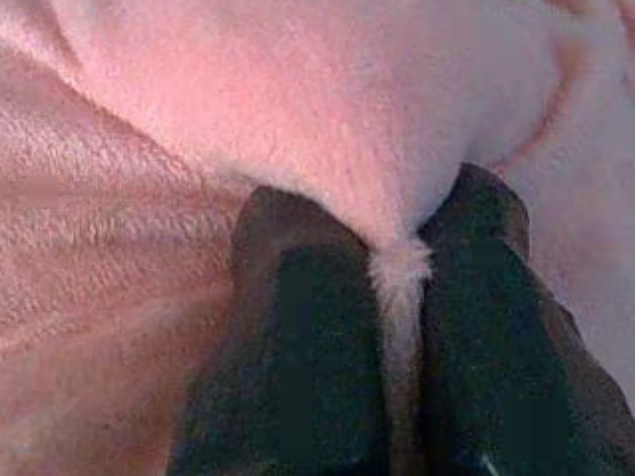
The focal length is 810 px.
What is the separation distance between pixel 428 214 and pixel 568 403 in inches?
1.04

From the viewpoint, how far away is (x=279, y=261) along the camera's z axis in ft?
0.256

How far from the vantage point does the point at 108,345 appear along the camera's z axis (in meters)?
0.092

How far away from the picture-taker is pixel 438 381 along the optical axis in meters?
0.067

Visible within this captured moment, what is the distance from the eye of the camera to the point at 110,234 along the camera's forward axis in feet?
0.325

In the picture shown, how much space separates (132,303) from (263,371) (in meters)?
0.037

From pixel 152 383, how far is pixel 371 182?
0.108ft

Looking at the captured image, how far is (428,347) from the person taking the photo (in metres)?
0.071

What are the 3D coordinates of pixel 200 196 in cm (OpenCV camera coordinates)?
(-1.4, -0.5, 9.9)

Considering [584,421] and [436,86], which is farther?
[436,86]

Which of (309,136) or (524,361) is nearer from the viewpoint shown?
(524,361)

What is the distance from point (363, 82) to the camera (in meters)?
0.086

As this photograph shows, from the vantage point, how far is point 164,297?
0.316 feet

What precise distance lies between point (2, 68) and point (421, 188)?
0.059 meters

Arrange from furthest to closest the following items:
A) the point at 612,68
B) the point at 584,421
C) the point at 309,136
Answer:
the point at 612,68 → the point at 309,136 → the point at 584,421

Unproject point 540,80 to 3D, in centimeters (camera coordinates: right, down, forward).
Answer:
(3.4, -2.4, 12.1)

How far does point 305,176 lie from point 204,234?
1.8 cm

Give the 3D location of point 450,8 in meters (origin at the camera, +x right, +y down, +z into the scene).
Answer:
(0.017, -0.029, 0.101)

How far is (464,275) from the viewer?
0.072 m

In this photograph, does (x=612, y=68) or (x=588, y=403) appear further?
(x=612, y=68)

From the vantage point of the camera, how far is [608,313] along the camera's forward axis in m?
0.110

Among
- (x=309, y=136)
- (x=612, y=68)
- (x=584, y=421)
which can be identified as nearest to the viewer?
(x=584, y=421)
